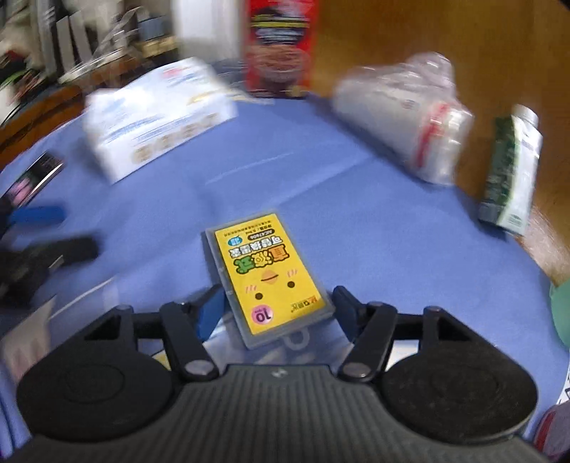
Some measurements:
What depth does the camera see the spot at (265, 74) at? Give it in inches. 12.8 in
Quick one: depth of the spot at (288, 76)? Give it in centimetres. 32.6 cm
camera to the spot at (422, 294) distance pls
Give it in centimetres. 16.3 cm
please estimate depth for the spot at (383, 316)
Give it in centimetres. 8.4 cm
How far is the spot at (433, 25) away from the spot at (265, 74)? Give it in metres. 0.246 m
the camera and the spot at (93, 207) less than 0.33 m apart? yes
